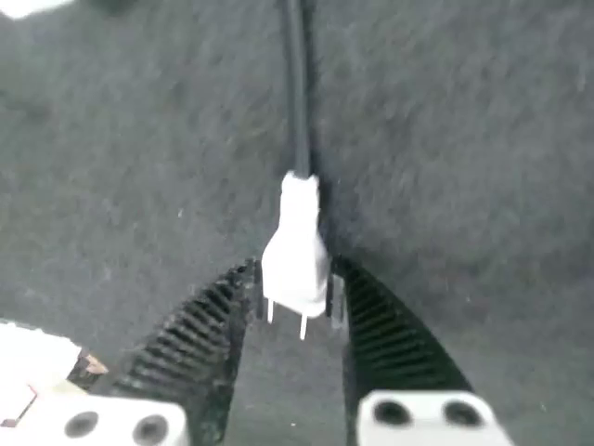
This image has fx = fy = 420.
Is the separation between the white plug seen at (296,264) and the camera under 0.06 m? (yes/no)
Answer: No.
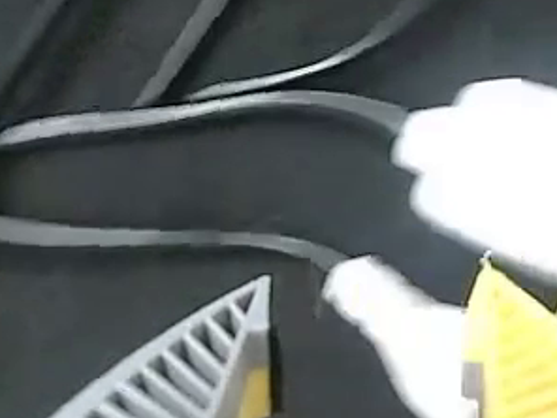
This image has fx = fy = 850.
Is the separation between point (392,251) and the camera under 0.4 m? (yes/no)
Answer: Yes.
